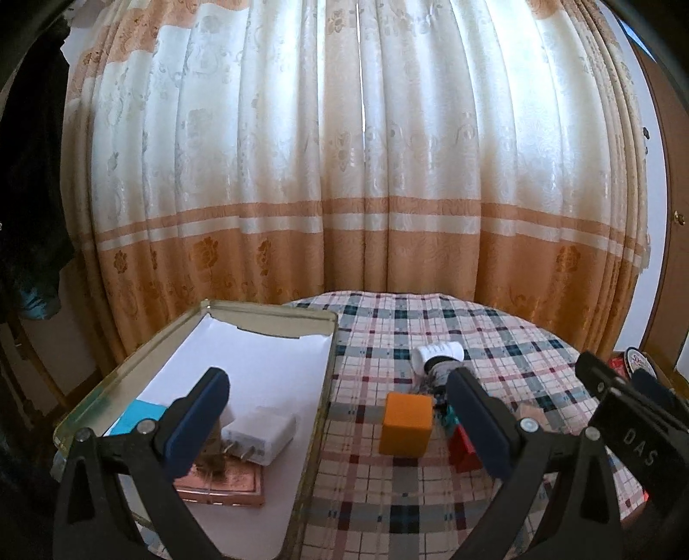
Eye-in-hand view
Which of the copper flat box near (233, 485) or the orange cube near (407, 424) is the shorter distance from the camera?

The copper flat box.

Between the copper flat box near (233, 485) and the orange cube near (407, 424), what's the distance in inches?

Approx. 5.2 inches.

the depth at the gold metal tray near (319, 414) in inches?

Approx. 6.7 inches.

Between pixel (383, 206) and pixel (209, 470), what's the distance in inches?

Approx. 19.3 inches.

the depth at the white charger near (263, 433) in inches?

Approx. 6.2 inches.

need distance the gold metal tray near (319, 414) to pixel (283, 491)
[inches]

Approx. 2.6 inches.

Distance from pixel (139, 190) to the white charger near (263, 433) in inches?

Approx. 33.0 inches.

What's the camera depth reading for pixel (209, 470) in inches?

Approx. 5.4 inches.

